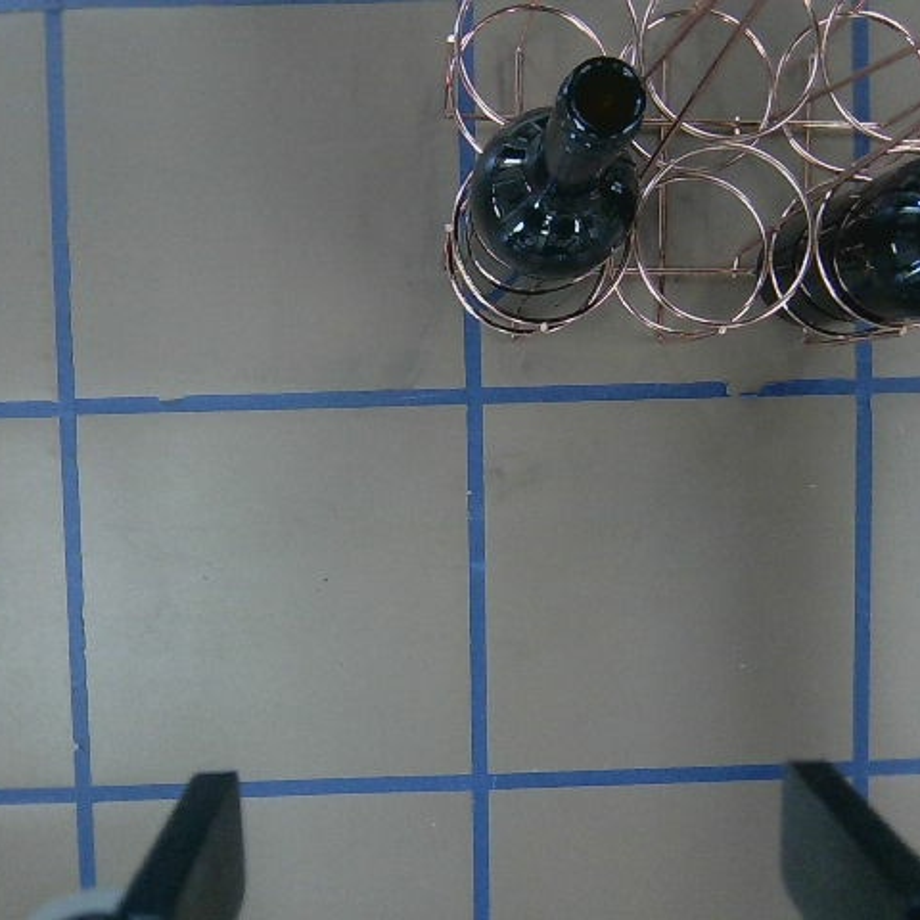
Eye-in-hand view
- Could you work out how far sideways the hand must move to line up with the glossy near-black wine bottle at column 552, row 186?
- Right by 3.1 centimeters.
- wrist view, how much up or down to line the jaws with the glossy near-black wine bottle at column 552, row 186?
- Up by 14.6 centimeters.
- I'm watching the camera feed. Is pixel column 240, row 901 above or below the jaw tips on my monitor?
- Below.
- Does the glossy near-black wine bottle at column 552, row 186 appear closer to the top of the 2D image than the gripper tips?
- Yes.
